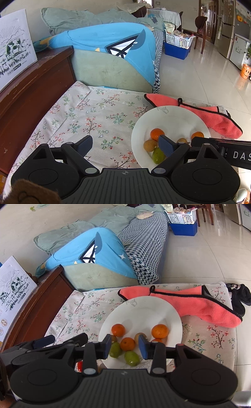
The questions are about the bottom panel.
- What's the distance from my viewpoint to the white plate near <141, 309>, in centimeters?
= 29.5
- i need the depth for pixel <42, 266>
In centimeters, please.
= 50.9
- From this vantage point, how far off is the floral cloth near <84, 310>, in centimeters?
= 43.3
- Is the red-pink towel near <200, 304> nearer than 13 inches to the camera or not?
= yes
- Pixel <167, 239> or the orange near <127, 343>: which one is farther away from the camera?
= pixel <167, 239>
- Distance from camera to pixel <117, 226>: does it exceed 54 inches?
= no
